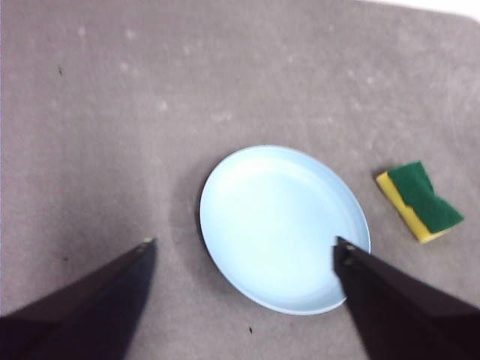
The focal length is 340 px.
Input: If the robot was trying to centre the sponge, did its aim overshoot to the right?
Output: no
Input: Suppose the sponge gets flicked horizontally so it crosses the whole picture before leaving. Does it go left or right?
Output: left
